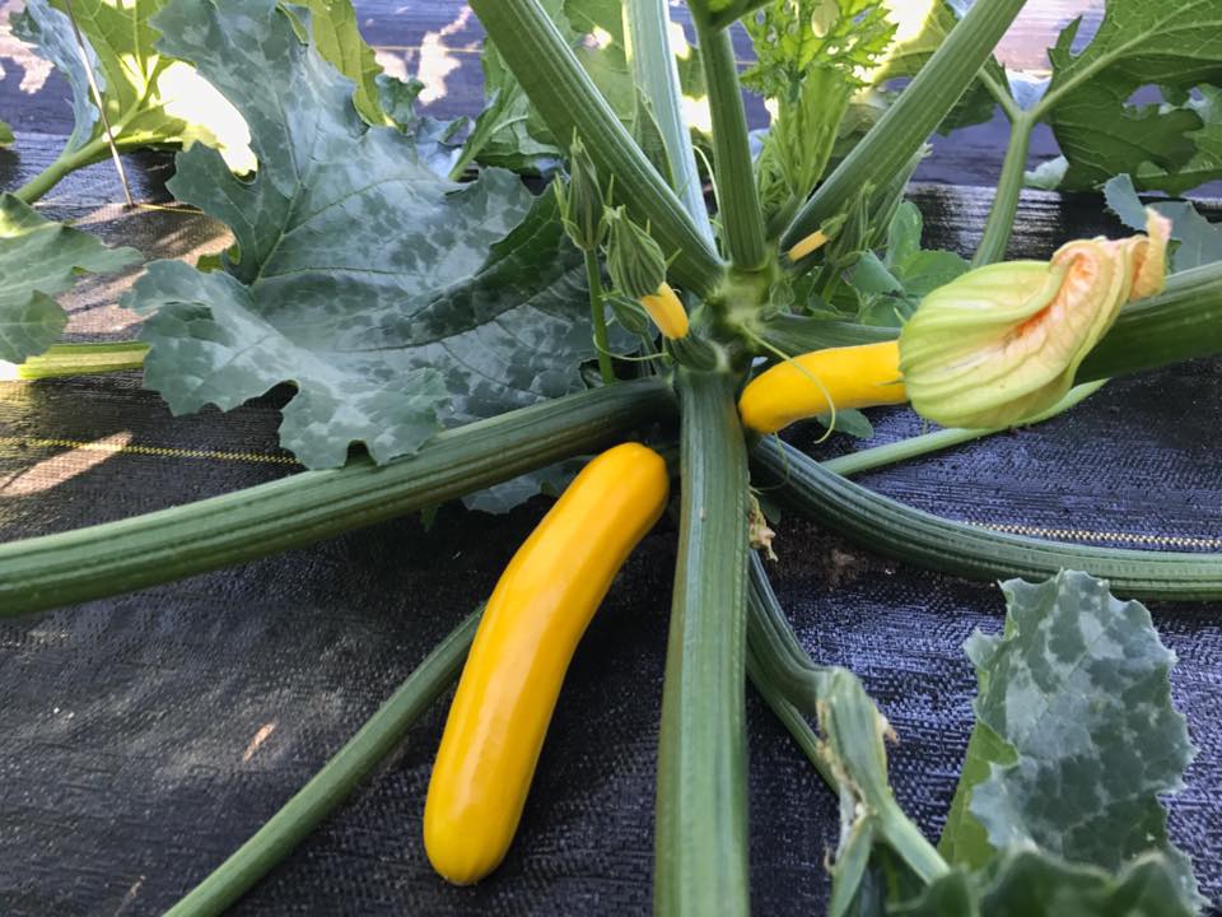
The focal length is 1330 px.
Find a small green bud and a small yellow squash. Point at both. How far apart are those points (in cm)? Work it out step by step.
Small green bud: at (582, 200), depth: about 57.8 cm
Small yellow squash: at (833, 381), depth: about 60.0 cm
Offset in the image plane: about 13.6 cm
Depth offset = 60.0 - 57.8 = 2.2 cm
Total distance = sqrt(offset in the image plane^2 + depth offset^2) = sqrt(13.6^2 + 2.2^2) = 13.8 cm
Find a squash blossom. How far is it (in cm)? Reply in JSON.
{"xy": [1022, 329], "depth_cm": 49.4}
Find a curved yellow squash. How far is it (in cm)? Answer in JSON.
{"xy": [531, 657], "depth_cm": 59.6}
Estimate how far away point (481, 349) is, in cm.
71.0
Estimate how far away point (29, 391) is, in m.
0.81
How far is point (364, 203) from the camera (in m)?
0.71
